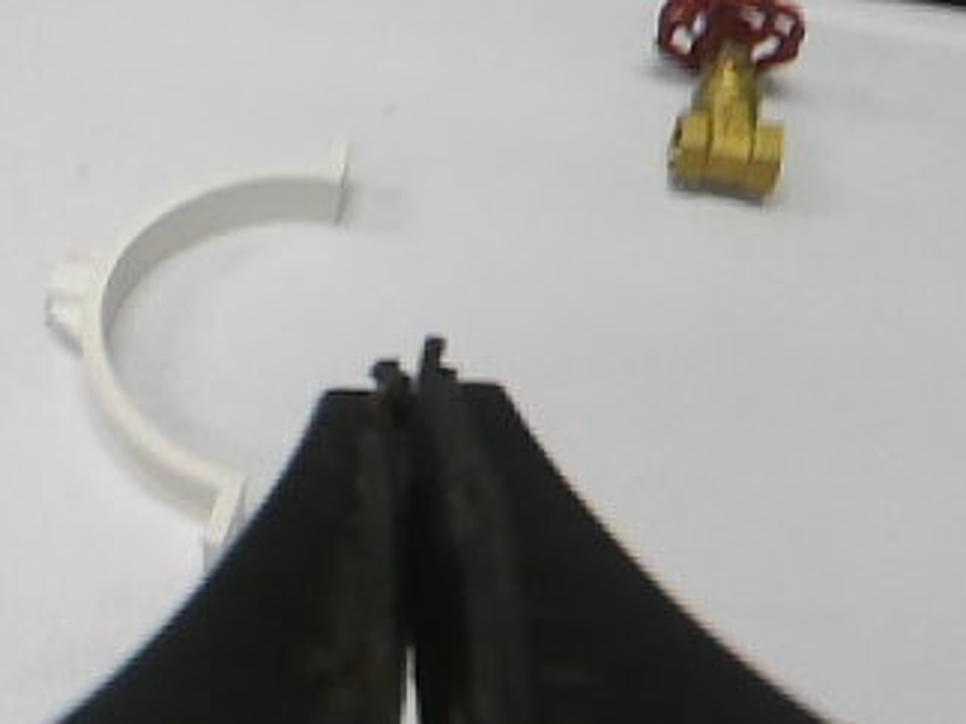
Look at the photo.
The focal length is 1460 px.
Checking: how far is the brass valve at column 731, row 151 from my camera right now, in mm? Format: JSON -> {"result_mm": 486}
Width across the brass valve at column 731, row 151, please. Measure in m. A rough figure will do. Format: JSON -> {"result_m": 0.03}
